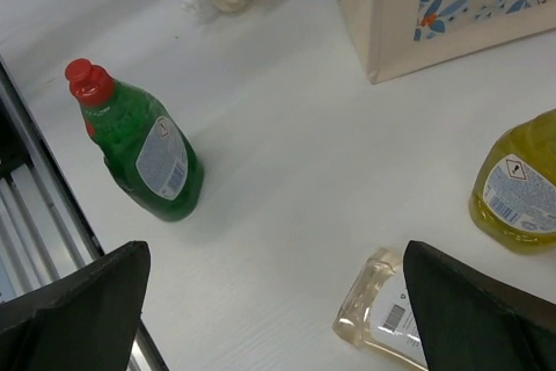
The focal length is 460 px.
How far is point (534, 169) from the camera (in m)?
0.326
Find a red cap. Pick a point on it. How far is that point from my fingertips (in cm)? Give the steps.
Where the fingertips would meet: at (274, 253), depth ≈ 14.9 cm
Red cap: at (92, 85), depth ≈ 32.6 cm
Ahead = object depth − fingertip depth = 32.6 − 14.9 = 17.7 cm
Right of the fingertips ≈ -13.4 cm
Down from the fingertips ≈ -9.8 cm
Total distance = √(ahead² + right² + down²) = √(17.7² + (-13.4)² + (-9.8)²) = 24.3 cm
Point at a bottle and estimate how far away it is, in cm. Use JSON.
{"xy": [151, 159], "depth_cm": 39.8}
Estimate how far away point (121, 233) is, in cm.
49.3
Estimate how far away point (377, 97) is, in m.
0.514
